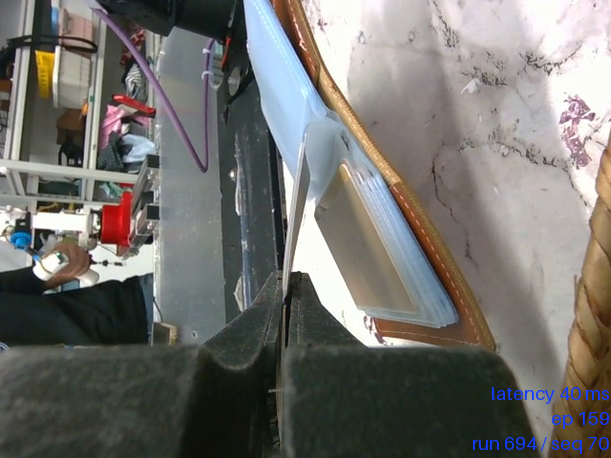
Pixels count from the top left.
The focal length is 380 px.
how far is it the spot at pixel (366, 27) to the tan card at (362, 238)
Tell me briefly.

Roughly 16.2 cm in a straight line.

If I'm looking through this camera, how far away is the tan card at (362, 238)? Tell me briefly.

It's about 13.0 cm away.

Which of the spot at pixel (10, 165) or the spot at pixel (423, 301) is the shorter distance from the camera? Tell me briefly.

The spot at pixel (423, 301) is nearer.

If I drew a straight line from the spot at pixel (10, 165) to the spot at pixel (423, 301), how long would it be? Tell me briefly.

Roughly 215.0 cm in a straight line.

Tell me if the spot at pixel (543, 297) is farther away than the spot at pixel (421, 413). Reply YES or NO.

YES.

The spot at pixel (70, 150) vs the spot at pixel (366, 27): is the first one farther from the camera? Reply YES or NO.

YES.

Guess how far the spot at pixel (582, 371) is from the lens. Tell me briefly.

Close to 7.3 cm.

